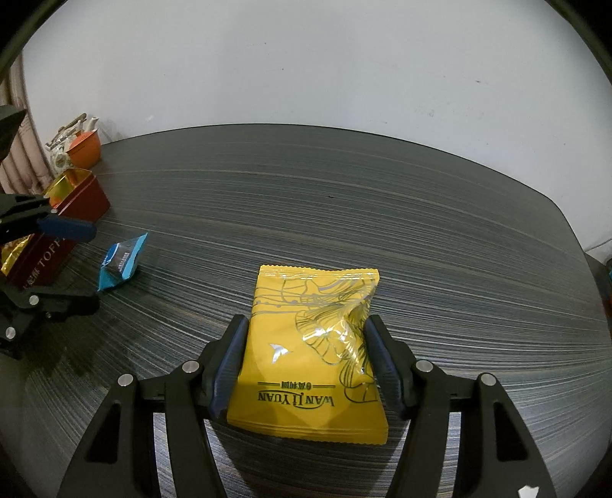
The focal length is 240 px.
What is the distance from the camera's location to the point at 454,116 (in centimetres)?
23.3

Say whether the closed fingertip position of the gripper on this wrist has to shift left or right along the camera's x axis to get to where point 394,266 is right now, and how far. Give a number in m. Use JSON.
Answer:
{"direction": "right", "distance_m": 0.063}

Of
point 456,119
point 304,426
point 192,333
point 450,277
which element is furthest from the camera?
point 456,119

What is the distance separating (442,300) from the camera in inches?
5.60

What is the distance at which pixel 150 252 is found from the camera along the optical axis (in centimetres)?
16.3

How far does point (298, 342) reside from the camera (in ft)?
0.309

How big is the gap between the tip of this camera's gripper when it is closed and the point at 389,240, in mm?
94

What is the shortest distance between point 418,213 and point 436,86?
19.9cm

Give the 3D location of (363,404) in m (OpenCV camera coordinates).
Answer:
(0.024, 0.059, 0.080)

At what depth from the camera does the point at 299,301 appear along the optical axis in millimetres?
108

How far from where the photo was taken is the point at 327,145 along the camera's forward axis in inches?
10.73

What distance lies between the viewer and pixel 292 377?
0.084 m

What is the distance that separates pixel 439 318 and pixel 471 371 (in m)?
0.043

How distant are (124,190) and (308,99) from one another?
0.906ft

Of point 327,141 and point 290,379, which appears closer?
point 290,379

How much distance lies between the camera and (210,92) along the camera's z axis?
0.285m

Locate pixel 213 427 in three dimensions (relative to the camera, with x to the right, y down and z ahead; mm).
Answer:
(-47, 86, 91)

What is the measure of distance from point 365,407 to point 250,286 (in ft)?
0.326

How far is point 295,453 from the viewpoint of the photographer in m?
0.086

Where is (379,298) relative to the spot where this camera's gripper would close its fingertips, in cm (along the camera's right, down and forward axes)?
(4.6, -1.1, 1.4)

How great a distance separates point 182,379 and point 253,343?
0.118 ft

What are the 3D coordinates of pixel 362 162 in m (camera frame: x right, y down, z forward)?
(0.065, -0.109, 0.247)

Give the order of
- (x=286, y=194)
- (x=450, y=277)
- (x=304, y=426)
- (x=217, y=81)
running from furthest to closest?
1. (x=217, y=81)
2. (x=286, y=194)
3. (x=450, y=277)
4. (x=304, y=426)

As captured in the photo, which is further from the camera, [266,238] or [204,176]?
[204,176]

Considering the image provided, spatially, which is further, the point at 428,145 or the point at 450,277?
the point at 428,145

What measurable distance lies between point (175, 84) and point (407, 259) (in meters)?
0.433

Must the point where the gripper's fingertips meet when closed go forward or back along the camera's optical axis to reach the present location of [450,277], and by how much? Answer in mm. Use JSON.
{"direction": "forward", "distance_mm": 25}
